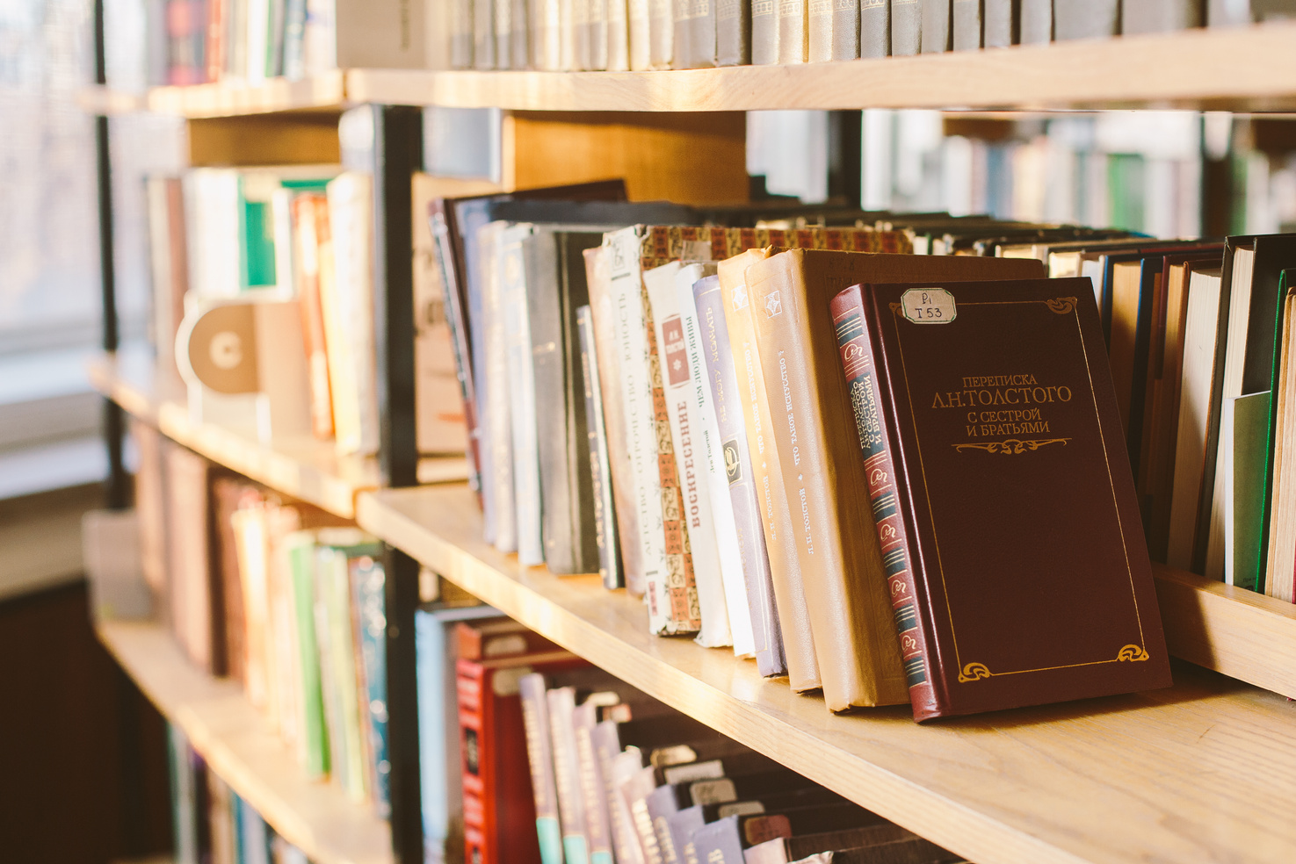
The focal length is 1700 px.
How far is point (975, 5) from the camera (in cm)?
74.3
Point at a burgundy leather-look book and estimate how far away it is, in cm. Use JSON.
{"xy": [1003, 493], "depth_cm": 76.2}
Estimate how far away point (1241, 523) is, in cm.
76.5
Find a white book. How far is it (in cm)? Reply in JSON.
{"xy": [643, 425], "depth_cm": 88.4}
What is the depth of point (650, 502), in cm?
88.4
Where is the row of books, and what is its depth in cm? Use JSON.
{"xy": [753, 442], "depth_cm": 80.4}
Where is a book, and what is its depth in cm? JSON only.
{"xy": [836, 457], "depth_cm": 76.4}
